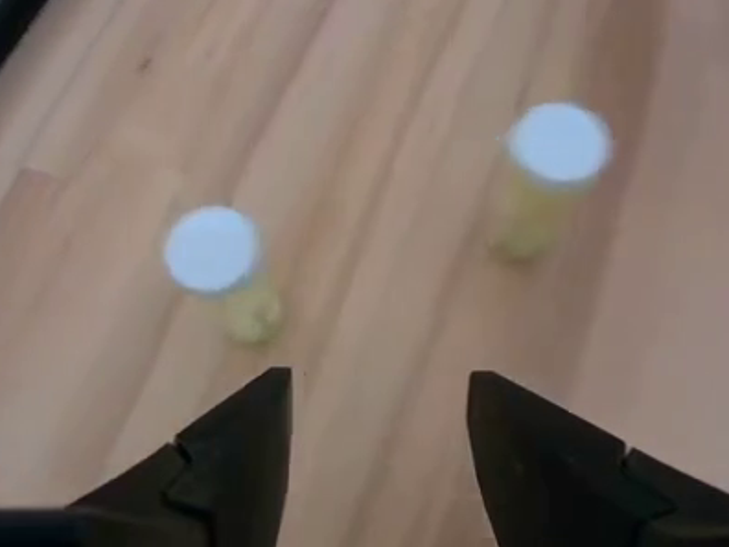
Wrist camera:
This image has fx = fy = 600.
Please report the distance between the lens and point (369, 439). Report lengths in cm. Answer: 19.7 cm
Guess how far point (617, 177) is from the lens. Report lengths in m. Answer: 0.234 m
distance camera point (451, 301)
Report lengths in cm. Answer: 21.6 cm
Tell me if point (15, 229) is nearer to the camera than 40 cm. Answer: yes
